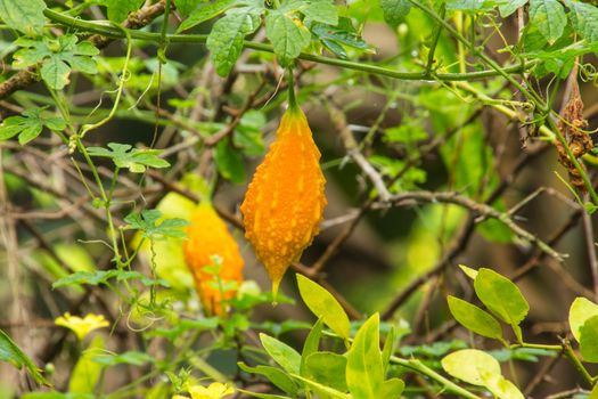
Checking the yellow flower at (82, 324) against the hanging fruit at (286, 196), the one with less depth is the hanging fruit.
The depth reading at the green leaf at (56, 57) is 23 in.
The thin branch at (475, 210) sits 32 in from the camera.
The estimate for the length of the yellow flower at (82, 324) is 1 in.
